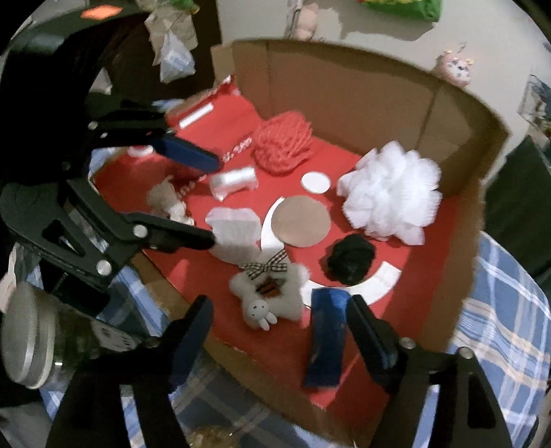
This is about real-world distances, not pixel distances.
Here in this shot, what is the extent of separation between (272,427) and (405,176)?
21.9 cm

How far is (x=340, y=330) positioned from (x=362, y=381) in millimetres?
46

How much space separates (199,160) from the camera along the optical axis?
16.2cm

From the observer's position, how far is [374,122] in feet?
0.712

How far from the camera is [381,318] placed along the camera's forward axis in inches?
6.02

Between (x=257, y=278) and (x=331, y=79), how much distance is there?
0.228m

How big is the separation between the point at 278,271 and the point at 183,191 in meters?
0.155

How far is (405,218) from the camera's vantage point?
155 mm

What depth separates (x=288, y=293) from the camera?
0.525 ft

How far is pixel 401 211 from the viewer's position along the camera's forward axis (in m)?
0.156

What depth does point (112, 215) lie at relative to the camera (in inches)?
3.54

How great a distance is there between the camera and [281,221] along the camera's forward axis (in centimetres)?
20.3

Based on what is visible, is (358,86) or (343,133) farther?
(343,133)

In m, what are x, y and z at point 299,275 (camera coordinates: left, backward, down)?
(-0.018, -0.169, 0.040)

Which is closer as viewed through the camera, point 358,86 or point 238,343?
point 238,343

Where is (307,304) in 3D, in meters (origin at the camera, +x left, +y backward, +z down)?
(-0.025, -0.165, 0.062)

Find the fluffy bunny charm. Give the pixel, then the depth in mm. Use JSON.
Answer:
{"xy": [269, 295], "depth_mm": 162}
